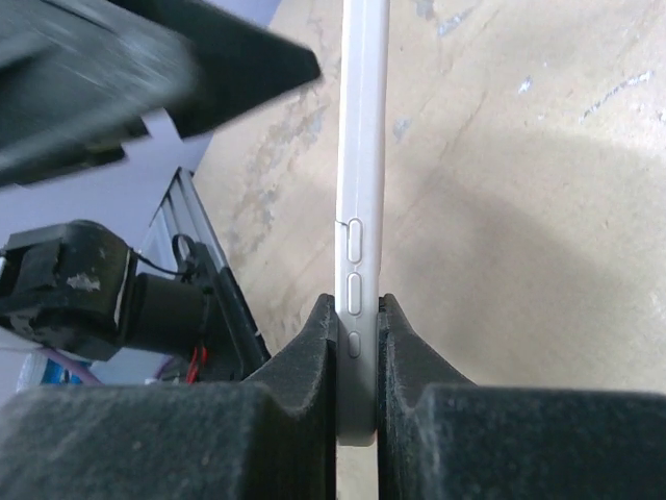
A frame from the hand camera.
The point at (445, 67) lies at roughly 267 mm from the camera.
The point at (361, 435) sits 104 mm from the camera.
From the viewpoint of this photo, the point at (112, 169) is 599 mm away.
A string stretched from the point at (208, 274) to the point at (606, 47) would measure 351 mm.
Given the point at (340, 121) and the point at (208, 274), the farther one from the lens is the point at (208, 274).
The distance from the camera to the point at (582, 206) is 174 mm.
